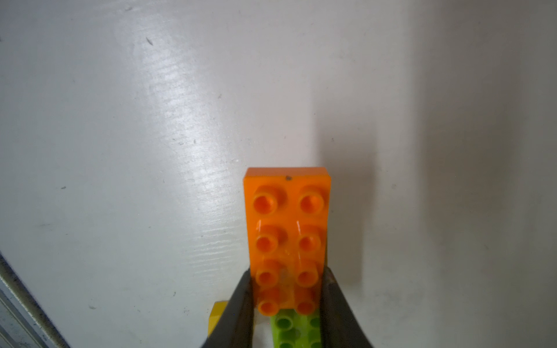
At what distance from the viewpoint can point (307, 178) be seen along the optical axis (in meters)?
0.07

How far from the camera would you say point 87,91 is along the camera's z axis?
4.86 inches

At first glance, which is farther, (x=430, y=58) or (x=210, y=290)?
(x=210, y=290)

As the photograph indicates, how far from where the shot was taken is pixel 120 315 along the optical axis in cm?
18.3

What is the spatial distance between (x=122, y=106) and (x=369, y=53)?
159 millimetres

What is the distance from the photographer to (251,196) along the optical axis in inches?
3.01

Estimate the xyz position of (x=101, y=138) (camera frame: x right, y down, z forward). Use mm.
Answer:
(-123, -21, 132)

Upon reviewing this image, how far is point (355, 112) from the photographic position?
129 millimetres

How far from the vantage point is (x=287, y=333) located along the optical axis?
0.10 meters

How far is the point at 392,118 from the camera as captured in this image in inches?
5.15

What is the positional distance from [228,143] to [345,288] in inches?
6.11

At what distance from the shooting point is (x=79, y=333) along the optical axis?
18.9 cm

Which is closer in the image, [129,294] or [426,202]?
[426,202]

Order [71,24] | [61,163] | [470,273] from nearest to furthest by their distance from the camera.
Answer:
[71,24], [61,163], [470,273]

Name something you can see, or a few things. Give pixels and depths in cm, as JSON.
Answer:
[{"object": "lime green brick", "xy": [289, 329], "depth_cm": 9.1}, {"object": "orange brick", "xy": [288, 210], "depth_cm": 7.8}]

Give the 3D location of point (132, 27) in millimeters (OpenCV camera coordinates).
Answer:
(-87, -78, 113)

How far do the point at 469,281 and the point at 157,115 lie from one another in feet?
0.93

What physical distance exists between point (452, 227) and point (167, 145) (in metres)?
0.23
